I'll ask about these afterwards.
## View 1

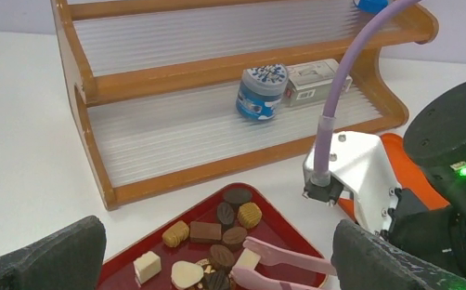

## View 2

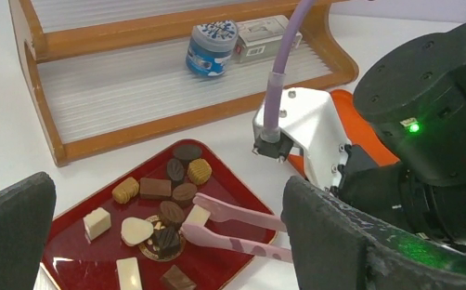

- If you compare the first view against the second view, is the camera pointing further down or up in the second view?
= down
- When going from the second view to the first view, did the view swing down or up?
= up
